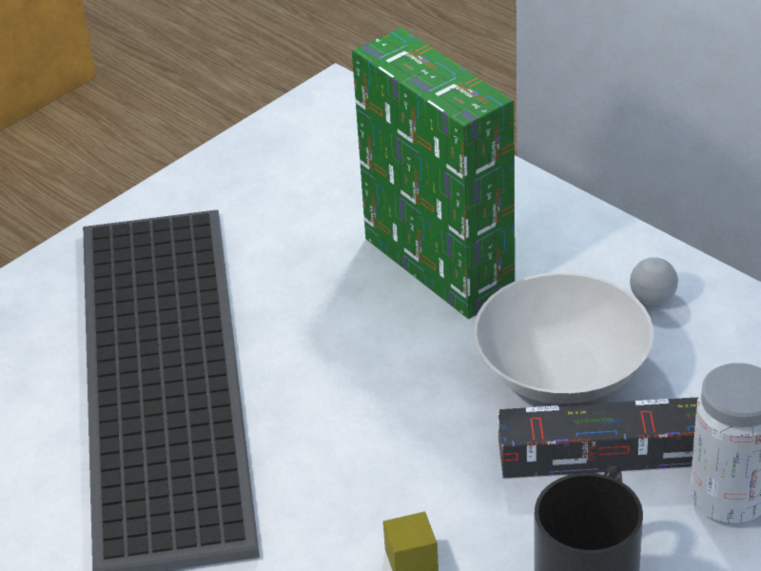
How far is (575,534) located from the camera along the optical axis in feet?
4.70

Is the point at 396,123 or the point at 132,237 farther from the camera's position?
the point at 132,237

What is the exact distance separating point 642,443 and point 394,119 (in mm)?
356

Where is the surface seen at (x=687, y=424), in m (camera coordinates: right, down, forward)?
(0.247, 0.112, 1.501)

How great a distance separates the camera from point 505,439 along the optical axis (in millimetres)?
1499

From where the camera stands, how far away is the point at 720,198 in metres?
2.12

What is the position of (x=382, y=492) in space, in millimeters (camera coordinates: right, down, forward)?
(2, 168, 1513)

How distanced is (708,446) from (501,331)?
10.23 inches

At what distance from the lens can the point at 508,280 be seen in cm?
167.4

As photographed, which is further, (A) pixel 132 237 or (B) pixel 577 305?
(A) pixel 132 237

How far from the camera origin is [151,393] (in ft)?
5.22

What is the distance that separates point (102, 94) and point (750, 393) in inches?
93.64

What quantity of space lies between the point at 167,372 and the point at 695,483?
0.46 meters

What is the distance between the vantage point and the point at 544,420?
4.964 ft

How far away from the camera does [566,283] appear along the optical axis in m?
1.64

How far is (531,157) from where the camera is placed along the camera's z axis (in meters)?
2.33

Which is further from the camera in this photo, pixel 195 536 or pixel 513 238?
pixel 513 238

